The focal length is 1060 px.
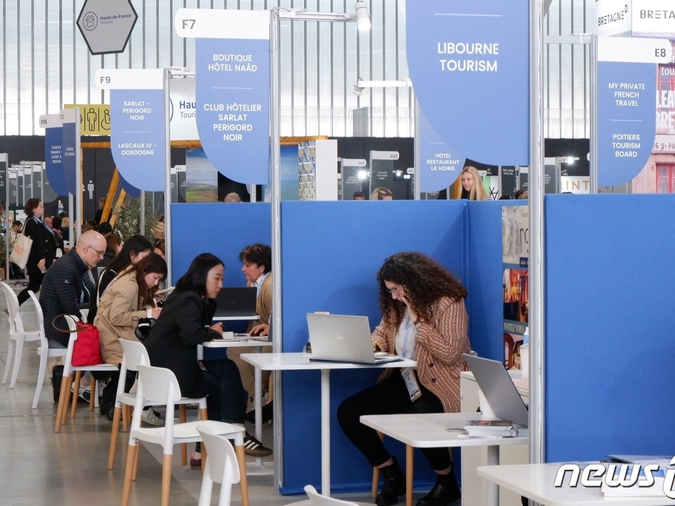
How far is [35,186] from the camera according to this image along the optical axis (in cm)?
1808

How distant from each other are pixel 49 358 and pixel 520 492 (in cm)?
767

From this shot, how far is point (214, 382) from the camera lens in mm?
5714

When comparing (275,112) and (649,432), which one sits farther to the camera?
(275,112)

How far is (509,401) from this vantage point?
3.22 m

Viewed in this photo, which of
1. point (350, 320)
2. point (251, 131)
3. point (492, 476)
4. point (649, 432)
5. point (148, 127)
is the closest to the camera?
point (492, 476)

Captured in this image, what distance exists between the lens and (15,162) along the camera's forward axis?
899 inches

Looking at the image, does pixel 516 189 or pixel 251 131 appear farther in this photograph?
pixel 516 189

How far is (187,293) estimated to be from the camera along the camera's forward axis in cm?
522

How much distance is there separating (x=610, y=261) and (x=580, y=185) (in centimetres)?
1560

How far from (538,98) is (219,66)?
3.22m

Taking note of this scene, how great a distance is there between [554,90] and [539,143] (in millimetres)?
22329

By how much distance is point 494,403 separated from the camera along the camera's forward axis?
3.29m

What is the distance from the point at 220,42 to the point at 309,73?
1898 cm

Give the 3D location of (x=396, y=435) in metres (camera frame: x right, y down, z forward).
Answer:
(0.17, 0.53, 3.09)

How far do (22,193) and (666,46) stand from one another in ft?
48.2

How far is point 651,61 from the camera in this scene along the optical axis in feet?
22.9

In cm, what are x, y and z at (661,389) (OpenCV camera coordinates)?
(95, 40, 312)

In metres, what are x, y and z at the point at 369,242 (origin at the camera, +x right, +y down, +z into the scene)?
(0.15, -0.05, 4.98)

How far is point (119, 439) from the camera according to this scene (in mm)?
6100

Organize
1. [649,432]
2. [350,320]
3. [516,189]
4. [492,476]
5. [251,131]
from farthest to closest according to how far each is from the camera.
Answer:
[516,189], [251,131], [350,320], [649,432], [492,476]

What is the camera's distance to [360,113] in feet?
81.2

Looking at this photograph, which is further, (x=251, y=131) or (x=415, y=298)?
(x=251, y=131)
